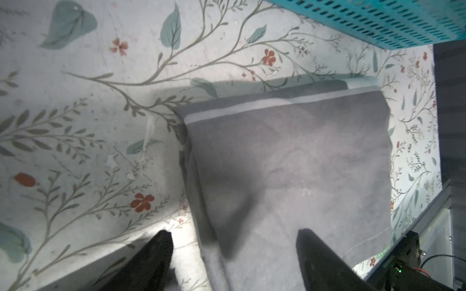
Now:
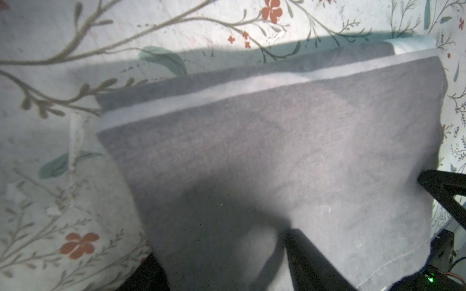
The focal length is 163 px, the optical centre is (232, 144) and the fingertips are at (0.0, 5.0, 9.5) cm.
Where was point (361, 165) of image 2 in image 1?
[331, 164]
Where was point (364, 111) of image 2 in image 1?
[328, 124]
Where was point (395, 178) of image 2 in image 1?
[358, 175]
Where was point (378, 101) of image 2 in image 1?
[338, 119]
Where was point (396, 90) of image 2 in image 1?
[350, 112]
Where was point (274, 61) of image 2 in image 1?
[270, 90]
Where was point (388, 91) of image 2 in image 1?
[345, 112]
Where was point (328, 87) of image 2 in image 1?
[303, 107]
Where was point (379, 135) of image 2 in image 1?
[341, 142]
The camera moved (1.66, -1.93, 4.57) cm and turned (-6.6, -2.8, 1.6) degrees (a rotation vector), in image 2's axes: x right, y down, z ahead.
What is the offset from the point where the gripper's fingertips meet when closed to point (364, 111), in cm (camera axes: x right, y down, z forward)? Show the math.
Match in image 1: (328, 124)
Lens distortion: small
Without the rotation = (328, 124) rotated by (6.6, 2.8, -1.6) degrees = (341, 101)
Parallax in x = 341 - 364 = -23 px
Pixels from centre = 341 - 232 = 109 px
Depth = (focal length * move right - pixels from centre * move ahead) / parallax = (163 * 1.66 - 109 * 4.57) / (-23) = (270.58 - 498.13) / (-23) = -227.55 / (-23) = 9.9 cm
Right of the camera = (x - centre x) * depth / focal length = (364 - 232) * 9.9 / 163 = 8.0 cm
Down from the camera = (y - centre y) * depth / focal length = (111 - 144) * 9.9 / 163 = -2.0 cm
From the fingertips = (right, down, depth) - fingertips = (8.0, -2.0, 9.9) - (0.0, 5.0, 9.5) = (8.0, -7.0, 0.4) cm
Is that point where the fingertips would close? no
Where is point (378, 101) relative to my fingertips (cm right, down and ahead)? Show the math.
Match in image 1: (338, 119)
Lens distortion: small
Without the rotation = (338, 119) rotated by (6.6, 2.8, -1.6) degrees = (352, 95)
Parallax in x = 352 - 378 = -26 px
Pixels from centre = 352 - 232 = 120 px
Depth = (focal length * move right - pixels from centre * move ahead) / parallax = (163 * 1.66 - 120 * 4.57) / (-26) = (270.58 - 548.4) / (-26) = -277.82 / (-26) = 10.7 cm
Right of the camera ~ 9.6 cm
Down from the camera ~ -2.6 cm
From the fingertips = (right, down, depth) - fingertips = (9.6, -2.6, 10.7) - (0.0, 5.0, 9.5) = (9.6, -7.6, 1.2) cm
Is that point where the fingertips would close? no
